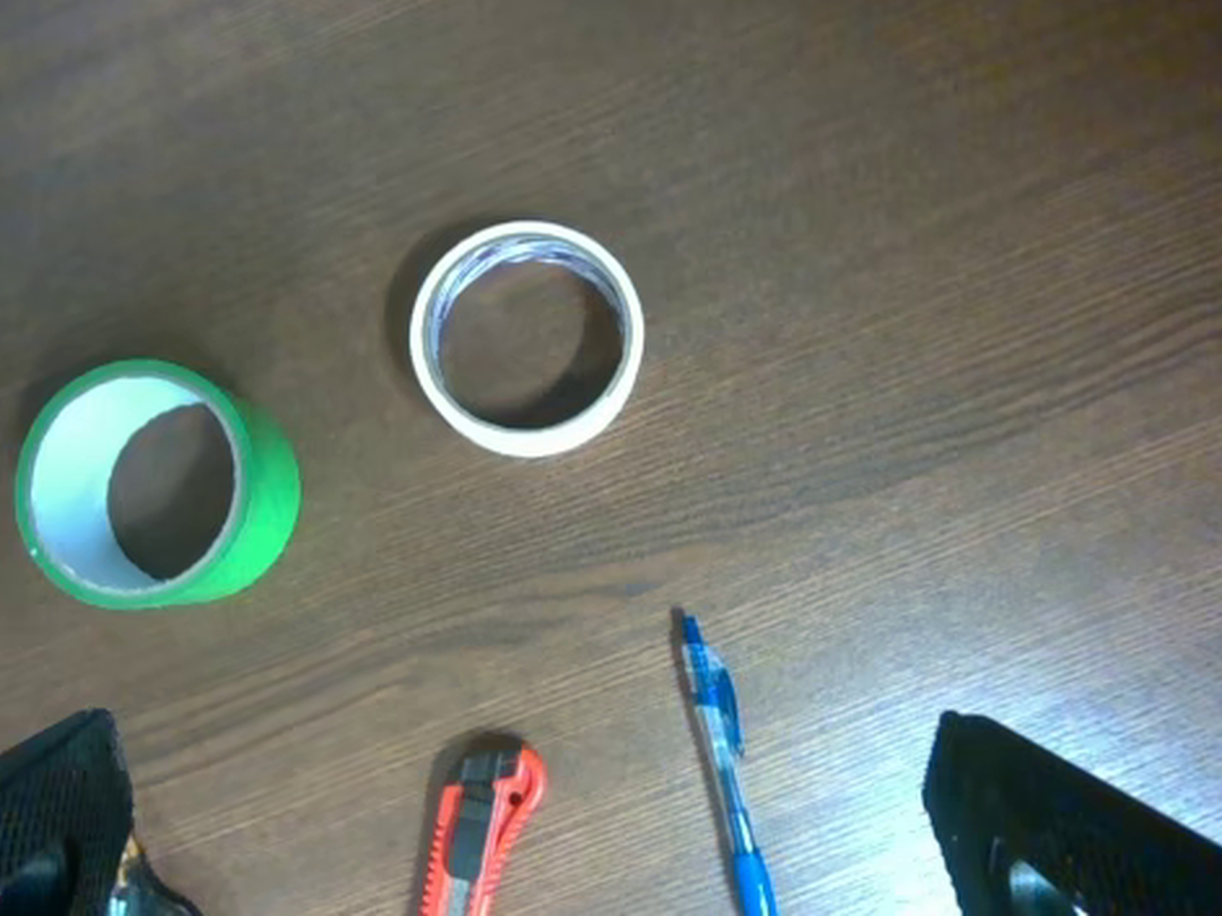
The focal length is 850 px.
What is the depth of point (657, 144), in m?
0.363
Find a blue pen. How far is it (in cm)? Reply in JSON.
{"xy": [706, 670], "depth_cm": 32.2}
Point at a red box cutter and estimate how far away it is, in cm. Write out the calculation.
Pixel: (494, 795)
Edges: (438, 813), (510, 848)
Apparent span = sqrt((510 - 438)^2 + (848 - 813)^2) = 80 px
Actual span ≈ 3.0 cm
Distance = focal length * actual span / apparent span = 850 * 3.0 / 80 = 31.9 cm
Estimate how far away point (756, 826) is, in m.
0.318
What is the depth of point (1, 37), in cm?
38.8
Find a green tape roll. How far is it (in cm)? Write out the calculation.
Pixel: (107, 406)
Edges: (32, 434), (276, 556)
Apparent span = sqrt((276 - 32)^2 + (556 - 434)^2) = 273 px
Actual span ≈ 9.7 cm
Distance = focal length * actual span / apparent span = 850 * 9.7 / 273 = 30.2 cm
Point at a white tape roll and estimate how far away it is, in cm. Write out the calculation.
Pixel: (517, 242)
Edges: (526, 221), (526, 455)
Apparent span = 455 - 221 = 234 px
Actual span ≈ 9.3 cm
Distance = focal length * actual span / apparent span = 850 * 9.3 / 234 = 33.8 cm
